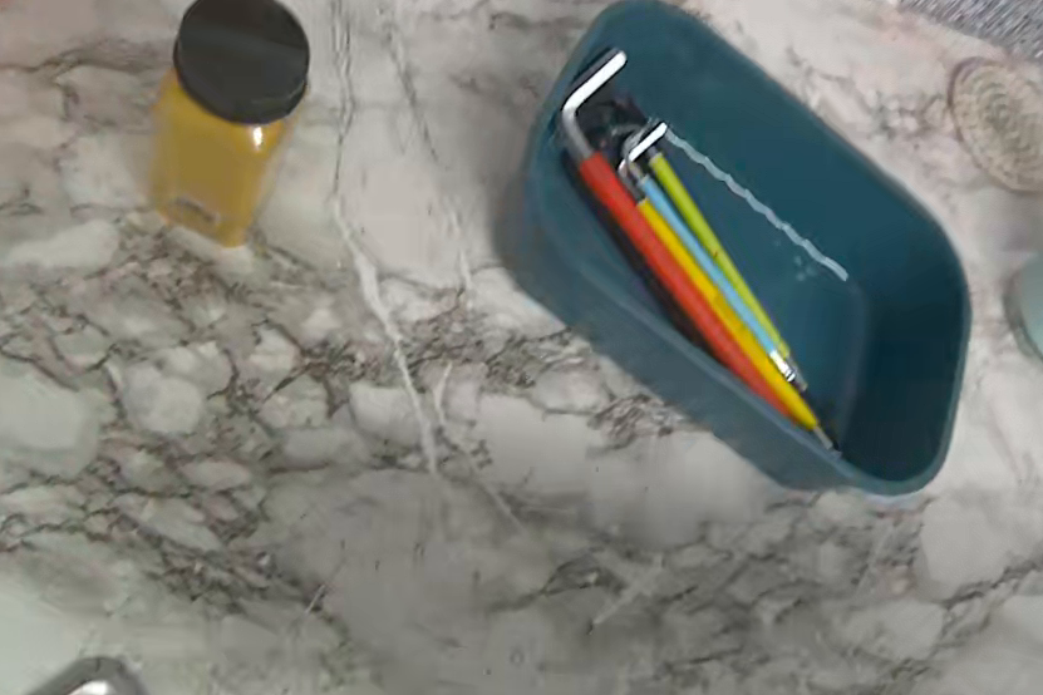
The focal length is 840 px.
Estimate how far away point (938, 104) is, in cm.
59.0
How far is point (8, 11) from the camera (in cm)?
35.2
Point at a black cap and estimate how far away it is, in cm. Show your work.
Location: (242, 49)
Opposite edges: (176, 43), (308, 69)
Apparent size = √((308 - 176)² + (69 - 43)²) = 135 px
Physical size ≈ 4.1 cm
Depth = focal length × physical size / apparent size = 840 × 4.1 / 135 = 25.5 cm
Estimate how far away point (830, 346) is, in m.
0.471
